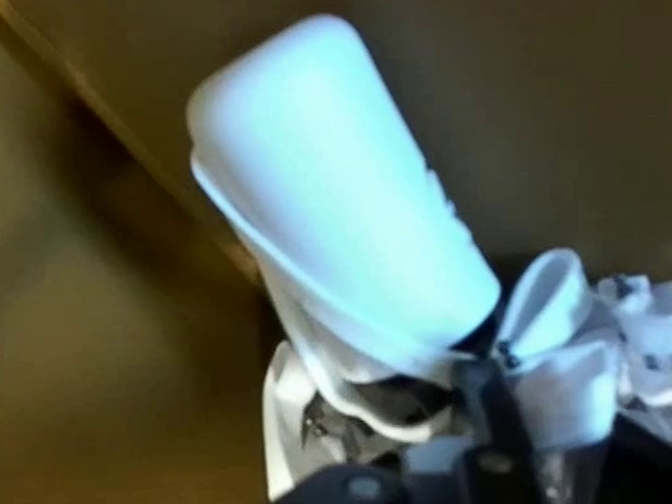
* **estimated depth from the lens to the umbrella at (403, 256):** 6.4 in
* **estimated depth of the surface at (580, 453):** 5.6 in
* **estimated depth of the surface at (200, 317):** 8.7 in
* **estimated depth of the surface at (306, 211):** 6.3 in
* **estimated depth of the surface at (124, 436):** 7.4 in
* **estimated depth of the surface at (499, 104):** 6.7 in
